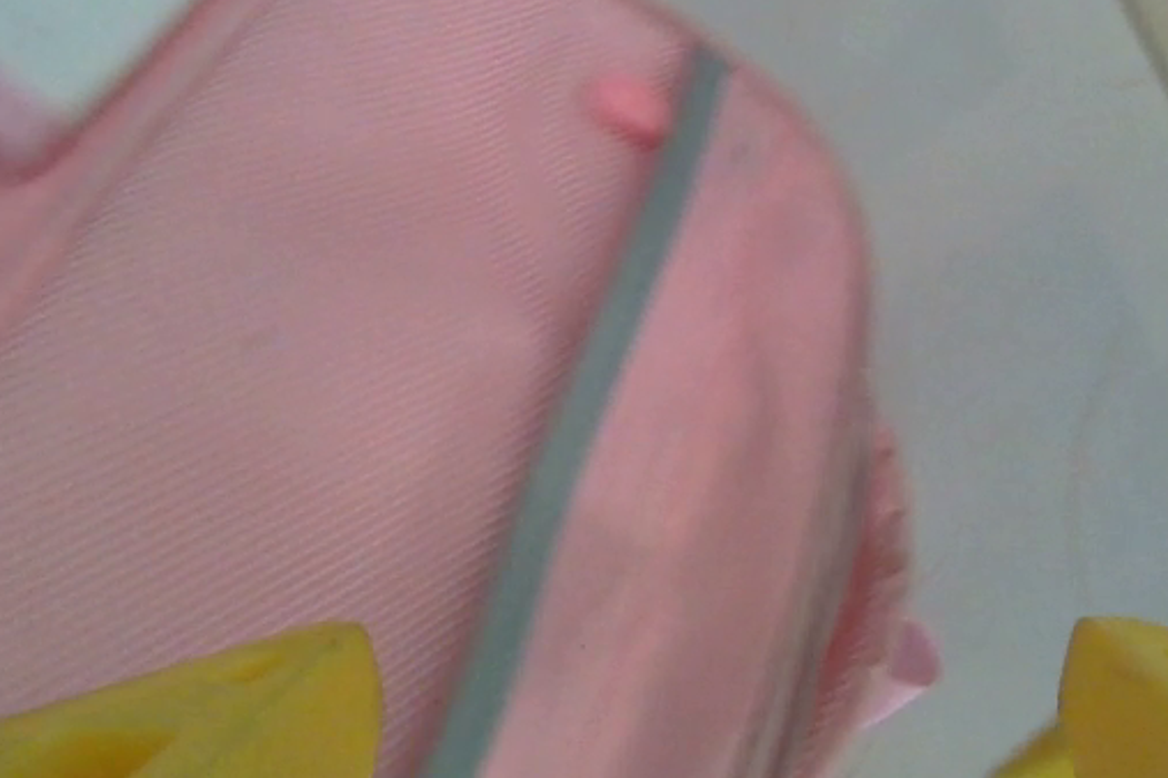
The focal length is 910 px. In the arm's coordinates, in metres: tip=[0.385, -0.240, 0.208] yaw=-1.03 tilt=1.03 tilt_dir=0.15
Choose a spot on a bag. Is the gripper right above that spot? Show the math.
Bag: pixel (420, 291)
Spot straight below the gripper: (462, 714)
Error right in the picture ≈ -0.018 m
Error up in the picture ≈ 0.080 m
Picture right, in the arm's axes = (cos(yaw), sin(yaw)) = (cos(-1.03), sin(-1.03)) = (0.515, -0.857)
Picture up, in the arm's axes = (-sin(yaw), cos(yaw)) = (0.857, 0.515)
Move = error right * picture right + error up * picture up = -0.018 * (0.515, -0.857) + 0.080 * (0.857, 0.515) = (0.059, 0.057) m
Target = tip + move = (0.385, -0.240) + (0.059, 0.057) = (0.444, -0.183) m
Distance to move = sqrt(0.059^2 + 0.057^2) = 0.082 m
Lined up (within 0.02 m)? 0.082 >= 0.02, so no
